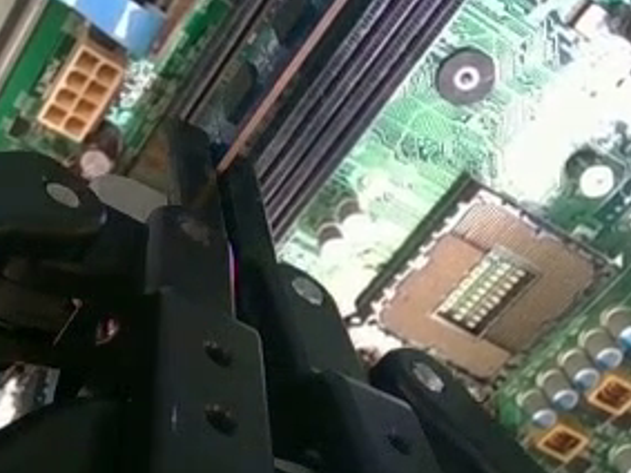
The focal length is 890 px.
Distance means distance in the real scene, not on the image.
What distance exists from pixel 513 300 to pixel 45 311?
0.442 ft

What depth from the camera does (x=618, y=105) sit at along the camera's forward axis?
7.67 inches

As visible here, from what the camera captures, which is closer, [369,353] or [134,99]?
[134,99]

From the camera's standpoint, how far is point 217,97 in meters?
0.17

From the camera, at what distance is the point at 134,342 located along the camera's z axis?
3.75 inches

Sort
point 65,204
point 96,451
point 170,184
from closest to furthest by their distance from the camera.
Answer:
1. point 96,451
2. point 65,204
3. point 170,184

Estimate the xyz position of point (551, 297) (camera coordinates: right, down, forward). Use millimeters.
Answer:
(53, 14, 216)

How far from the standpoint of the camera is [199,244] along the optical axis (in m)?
0.12

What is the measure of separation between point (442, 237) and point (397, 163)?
2.1cm

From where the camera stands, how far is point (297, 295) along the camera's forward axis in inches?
4.81

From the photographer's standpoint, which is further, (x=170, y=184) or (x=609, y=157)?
(x=609, y=157)

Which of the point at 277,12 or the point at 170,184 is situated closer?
the point at 170,184

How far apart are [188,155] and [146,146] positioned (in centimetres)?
2.6

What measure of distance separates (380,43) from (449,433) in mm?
87

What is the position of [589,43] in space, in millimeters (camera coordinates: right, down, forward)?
(54, -39, 186)

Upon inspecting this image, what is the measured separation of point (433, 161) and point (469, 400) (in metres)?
0.08

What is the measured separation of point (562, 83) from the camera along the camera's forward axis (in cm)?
19.0

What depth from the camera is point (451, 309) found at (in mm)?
216

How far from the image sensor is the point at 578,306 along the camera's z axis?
0.22 m

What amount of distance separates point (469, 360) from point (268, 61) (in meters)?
0.09

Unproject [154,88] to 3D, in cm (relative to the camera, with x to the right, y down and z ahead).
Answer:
(-3.2, -2.9, 17.1)

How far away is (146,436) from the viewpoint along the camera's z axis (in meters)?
0.08

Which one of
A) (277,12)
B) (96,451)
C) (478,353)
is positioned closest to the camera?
(96,451)
